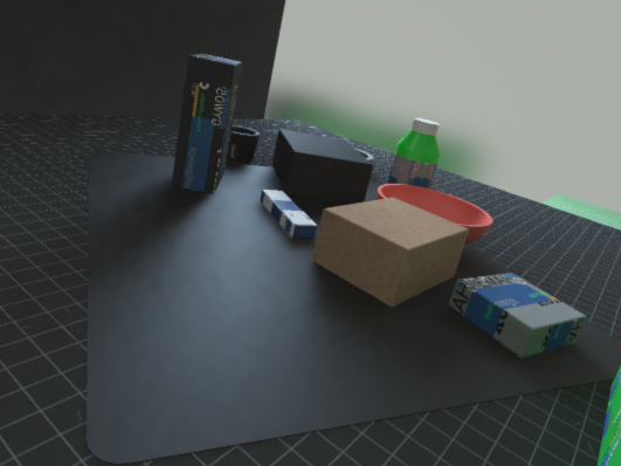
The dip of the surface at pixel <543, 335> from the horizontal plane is 90 degrees.
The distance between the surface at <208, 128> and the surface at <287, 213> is 11.6 cm.
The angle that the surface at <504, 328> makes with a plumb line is 0 degrees.
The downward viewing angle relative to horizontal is 21 degrees.
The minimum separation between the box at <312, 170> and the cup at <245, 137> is 2.4 cm.
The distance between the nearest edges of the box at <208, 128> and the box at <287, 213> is 4.6 cm.
